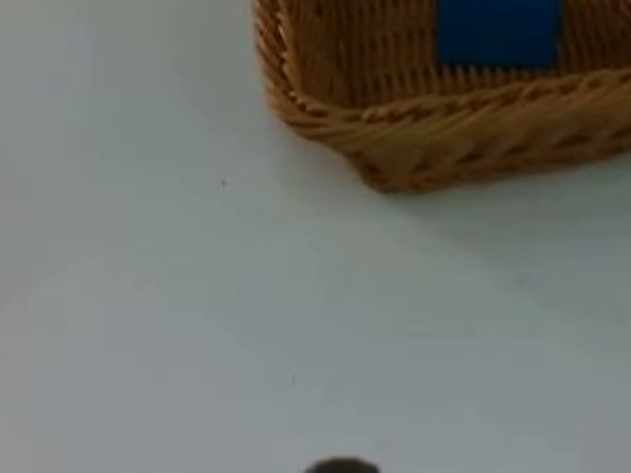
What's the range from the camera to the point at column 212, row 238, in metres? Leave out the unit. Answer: 0.515
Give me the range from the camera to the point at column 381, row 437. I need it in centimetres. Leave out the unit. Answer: 45.4
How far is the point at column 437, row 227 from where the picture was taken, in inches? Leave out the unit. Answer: 20.2
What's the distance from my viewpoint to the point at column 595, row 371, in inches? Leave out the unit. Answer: 18.4
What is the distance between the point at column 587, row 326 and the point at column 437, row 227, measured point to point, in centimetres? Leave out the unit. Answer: 7.2
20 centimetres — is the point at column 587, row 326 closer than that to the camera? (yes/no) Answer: No.
